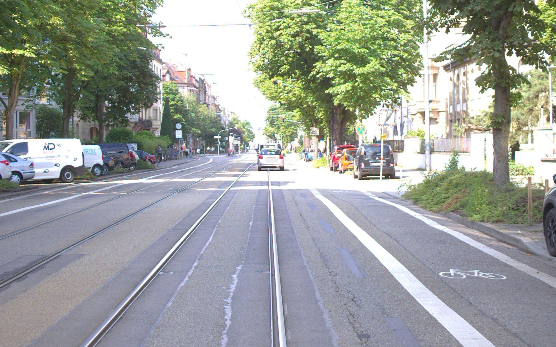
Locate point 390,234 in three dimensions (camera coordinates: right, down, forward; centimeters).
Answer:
(210, 113, 1903)

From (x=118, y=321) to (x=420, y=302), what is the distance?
322cm

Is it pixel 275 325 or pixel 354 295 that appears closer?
pixel 275 325

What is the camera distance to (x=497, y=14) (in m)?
22.1

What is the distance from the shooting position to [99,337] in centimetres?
850

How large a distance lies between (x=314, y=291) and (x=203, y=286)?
1.31 meters

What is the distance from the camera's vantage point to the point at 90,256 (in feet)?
49.1

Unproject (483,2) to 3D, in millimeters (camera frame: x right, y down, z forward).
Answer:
(4946, -4097, 24503)

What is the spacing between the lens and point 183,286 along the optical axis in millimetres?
11602

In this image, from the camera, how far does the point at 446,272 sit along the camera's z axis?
13.4 meters

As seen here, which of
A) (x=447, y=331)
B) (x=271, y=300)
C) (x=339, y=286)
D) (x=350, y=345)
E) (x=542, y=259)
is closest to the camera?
(x=350, y=345)

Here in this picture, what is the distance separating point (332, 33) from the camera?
66.6 m

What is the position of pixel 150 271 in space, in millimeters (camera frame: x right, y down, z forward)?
(-1635, 1249, 13042)

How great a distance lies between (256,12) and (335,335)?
62.8 metres

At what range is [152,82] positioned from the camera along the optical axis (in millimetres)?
72875

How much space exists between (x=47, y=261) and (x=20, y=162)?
25.1 meters

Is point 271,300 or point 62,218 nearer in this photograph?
point 271,300

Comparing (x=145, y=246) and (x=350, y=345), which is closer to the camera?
(x=350, y=345)

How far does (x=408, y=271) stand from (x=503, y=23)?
1047 centimetres

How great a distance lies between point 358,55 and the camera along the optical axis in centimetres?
5350

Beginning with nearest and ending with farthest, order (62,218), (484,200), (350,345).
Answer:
(350,345)
(484,200)
(62,218)

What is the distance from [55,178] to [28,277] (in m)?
32.7

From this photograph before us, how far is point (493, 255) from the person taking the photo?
1583 cm
